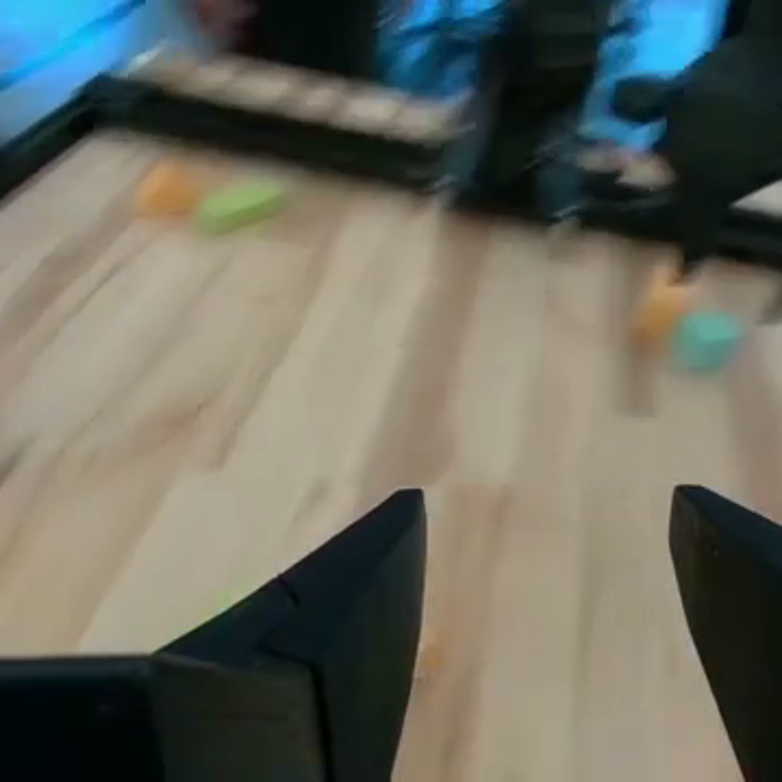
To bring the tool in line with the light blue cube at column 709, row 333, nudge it right.
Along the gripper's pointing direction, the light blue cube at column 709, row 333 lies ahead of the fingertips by 37.3 centimetres.
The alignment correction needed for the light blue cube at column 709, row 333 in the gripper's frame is 14.4 centimetres to the right and 6.7 centimetres down.
